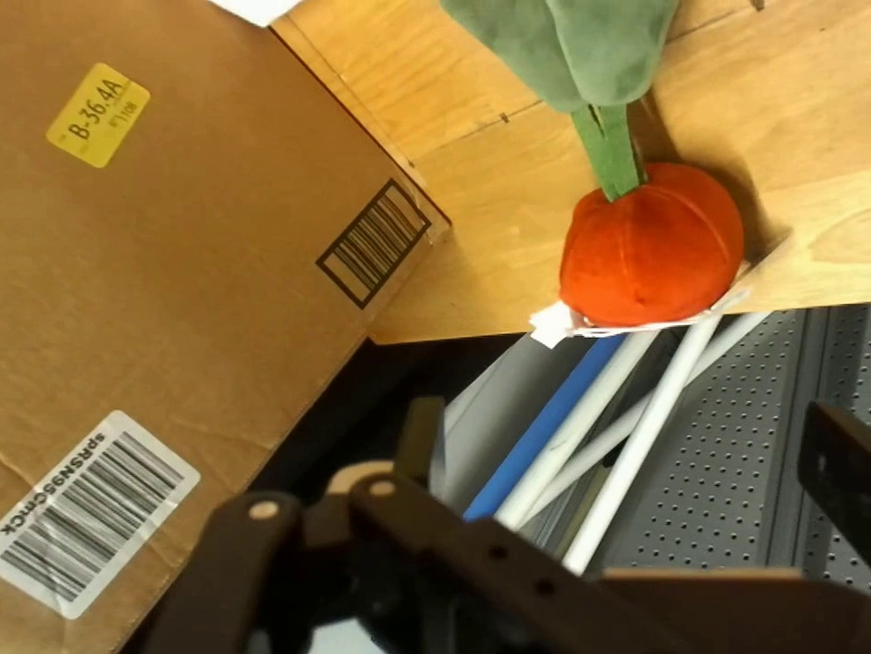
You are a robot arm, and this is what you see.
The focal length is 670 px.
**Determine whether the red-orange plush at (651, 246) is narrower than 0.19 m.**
Yes.

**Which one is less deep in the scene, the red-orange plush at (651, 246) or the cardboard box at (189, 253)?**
Going with the red-orange plush.

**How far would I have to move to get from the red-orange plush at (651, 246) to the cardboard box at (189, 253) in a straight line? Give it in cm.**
Roughly 22.6 cm.

